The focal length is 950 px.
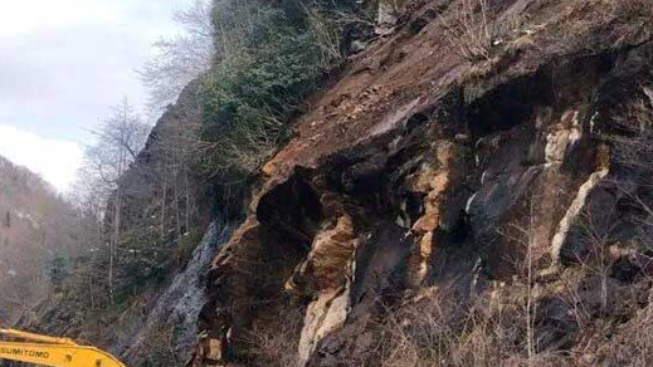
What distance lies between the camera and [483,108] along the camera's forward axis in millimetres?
20872

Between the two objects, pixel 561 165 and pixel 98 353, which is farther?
pixel 98 353

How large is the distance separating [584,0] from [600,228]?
6.31 meters

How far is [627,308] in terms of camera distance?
1537cm

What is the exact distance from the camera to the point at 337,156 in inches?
973

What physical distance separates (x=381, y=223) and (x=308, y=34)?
10.7 m

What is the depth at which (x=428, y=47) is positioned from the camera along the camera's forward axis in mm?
27875

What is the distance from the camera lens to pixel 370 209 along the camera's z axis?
2433cm

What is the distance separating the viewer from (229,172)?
3224 centimetres

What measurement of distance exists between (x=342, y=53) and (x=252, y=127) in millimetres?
4161

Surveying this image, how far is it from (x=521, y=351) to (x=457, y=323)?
2179 mm

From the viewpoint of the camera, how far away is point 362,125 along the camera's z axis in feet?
84.8

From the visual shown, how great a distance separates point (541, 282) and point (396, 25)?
619 inches

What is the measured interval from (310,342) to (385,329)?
4325 millimetres

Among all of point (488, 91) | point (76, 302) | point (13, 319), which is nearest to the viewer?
point (488, 91)

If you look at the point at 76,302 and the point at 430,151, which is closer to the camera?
the point at 430,151

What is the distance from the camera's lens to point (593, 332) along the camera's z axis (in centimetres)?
1561

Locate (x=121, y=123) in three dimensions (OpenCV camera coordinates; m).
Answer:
(-11.69, -3.42, 55.60)

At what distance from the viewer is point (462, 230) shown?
811 inches

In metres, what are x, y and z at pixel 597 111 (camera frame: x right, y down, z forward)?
(5.24, -1.41, 18.06)

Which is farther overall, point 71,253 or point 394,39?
point 71,253

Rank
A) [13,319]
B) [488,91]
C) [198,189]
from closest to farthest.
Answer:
[488,91], [198,189], [13,319]

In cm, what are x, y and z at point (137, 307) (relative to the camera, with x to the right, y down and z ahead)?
(-793, 524, 4081)
